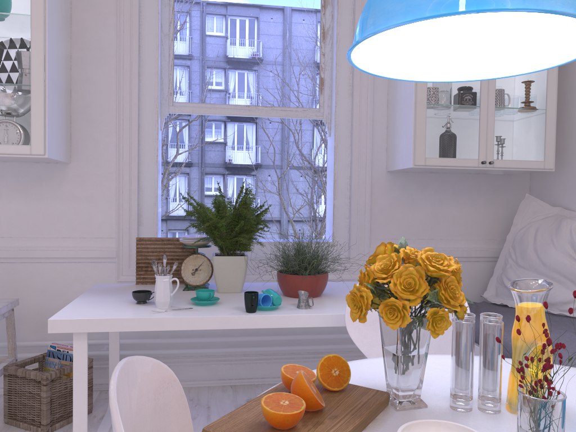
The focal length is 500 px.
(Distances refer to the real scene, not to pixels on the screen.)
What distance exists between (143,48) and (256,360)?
6.19 feet

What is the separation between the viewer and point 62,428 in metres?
2.27

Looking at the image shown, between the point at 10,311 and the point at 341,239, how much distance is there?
1807mm

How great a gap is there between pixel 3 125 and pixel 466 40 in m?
2.02

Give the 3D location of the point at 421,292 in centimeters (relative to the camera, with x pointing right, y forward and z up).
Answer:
(26, 96, -15)

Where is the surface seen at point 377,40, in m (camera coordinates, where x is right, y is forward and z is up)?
(0.24, 1.36, 0.48)

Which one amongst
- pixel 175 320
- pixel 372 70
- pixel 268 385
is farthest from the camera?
pixel 268 385

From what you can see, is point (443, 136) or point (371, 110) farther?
point (371, 110)

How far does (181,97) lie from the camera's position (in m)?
2.94

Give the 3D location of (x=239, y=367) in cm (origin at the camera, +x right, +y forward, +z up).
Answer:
(-28, 289, -87)

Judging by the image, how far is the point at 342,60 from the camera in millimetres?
2962

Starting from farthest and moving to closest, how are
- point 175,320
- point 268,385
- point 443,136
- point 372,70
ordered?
point 268,385
point 443,136
point 175,320
point 372,70

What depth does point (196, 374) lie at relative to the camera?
9.33ft

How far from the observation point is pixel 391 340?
1039mm

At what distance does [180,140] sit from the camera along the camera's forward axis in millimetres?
6065

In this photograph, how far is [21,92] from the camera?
2.30 metres

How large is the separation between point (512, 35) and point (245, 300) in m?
1.25

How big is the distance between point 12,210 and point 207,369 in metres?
1.38

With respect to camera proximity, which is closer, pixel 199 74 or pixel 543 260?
pixel 543 260

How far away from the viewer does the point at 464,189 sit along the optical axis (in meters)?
3.07

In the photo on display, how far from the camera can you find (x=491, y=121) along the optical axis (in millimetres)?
2657

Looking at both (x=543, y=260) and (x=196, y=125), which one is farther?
(x=196, y=125)

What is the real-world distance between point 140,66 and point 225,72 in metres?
0.49
